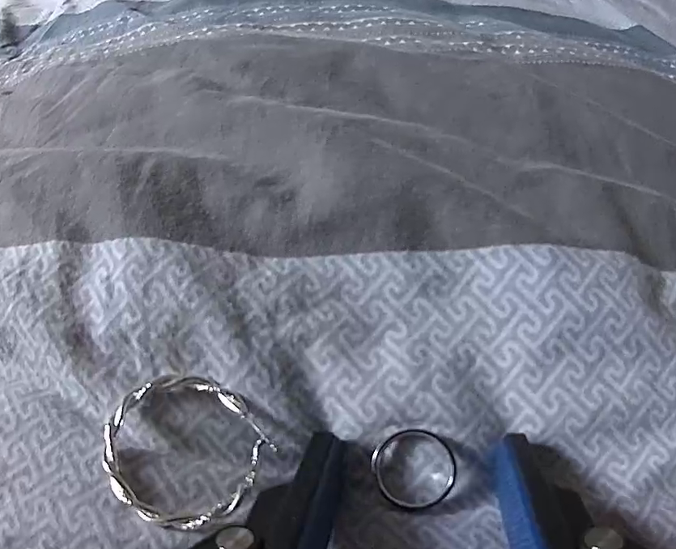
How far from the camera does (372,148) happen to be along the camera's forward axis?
162 mm

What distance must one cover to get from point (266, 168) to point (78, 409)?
9.0 centimetres

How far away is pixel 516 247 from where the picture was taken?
133 millimetres

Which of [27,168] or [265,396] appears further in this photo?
[27,168]

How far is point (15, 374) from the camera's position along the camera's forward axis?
4.28 inches

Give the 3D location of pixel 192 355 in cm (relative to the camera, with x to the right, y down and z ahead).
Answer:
(-3.5, 1.8, 11.3)

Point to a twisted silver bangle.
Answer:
(182,448)

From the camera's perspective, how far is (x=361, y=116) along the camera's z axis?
0.177 m

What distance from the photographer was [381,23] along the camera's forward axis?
25.2cm

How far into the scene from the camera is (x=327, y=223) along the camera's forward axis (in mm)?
139

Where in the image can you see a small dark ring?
(413, 470)

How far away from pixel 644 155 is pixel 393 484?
0.545 feet

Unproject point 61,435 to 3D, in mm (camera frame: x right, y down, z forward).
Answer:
(-66, 35, 99)

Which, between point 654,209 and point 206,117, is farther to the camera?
point 206,117

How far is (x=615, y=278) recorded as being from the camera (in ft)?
0.410

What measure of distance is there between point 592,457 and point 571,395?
16mm

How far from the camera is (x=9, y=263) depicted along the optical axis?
0.131 metres

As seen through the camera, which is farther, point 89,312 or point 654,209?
point 654,209

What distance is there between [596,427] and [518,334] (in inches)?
1.18
